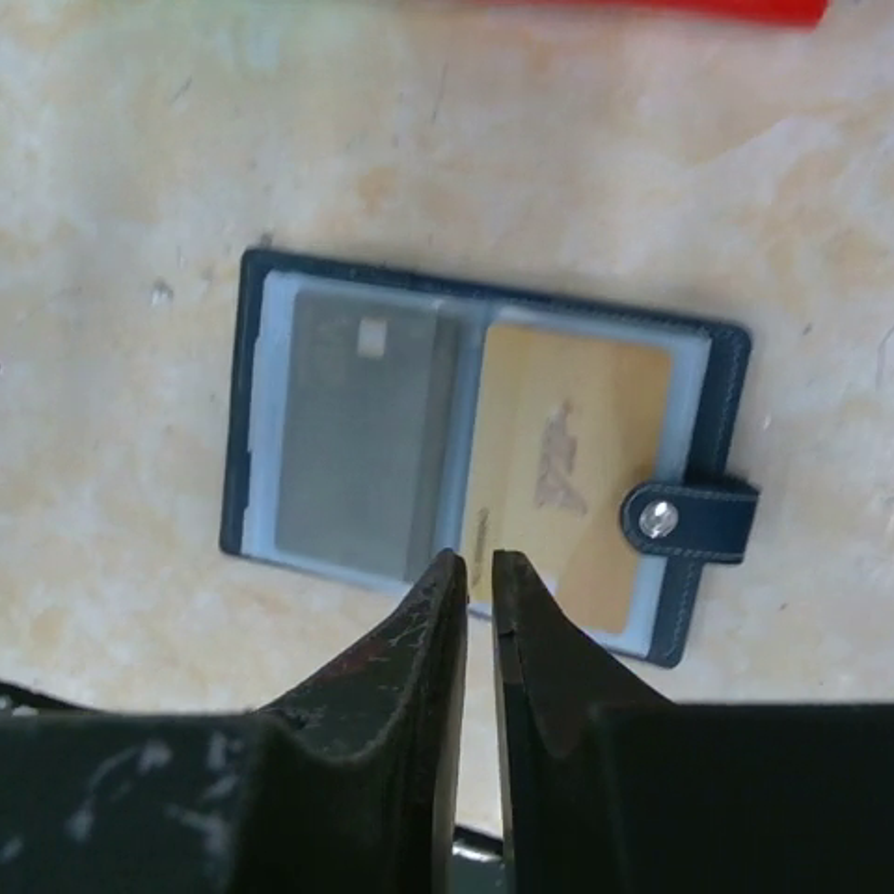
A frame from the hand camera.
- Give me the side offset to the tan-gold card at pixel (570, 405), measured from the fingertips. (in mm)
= right 23
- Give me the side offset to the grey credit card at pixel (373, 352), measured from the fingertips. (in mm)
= left 35
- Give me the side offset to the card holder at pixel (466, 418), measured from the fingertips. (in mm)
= left 7
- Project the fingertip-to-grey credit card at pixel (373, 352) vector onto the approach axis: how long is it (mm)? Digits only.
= 99
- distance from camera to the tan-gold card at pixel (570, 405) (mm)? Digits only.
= 231
